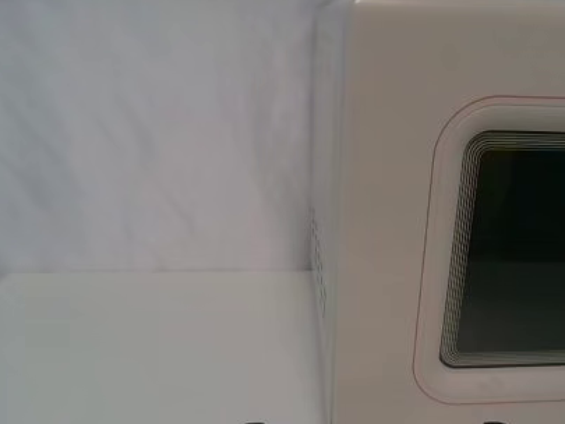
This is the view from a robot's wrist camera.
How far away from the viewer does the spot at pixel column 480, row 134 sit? Maybe 0.233 m.
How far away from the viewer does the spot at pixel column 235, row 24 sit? Maybe 0.500 m.
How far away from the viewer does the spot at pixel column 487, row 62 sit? Maybe 0.221 m.
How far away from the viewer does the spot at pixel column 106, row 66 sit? Maybe 0.512 m.
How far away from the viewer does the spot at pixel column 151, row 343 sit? Maybe 0.441 m.
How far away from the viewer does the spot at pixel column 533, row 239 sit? Maybe 0.253 m.
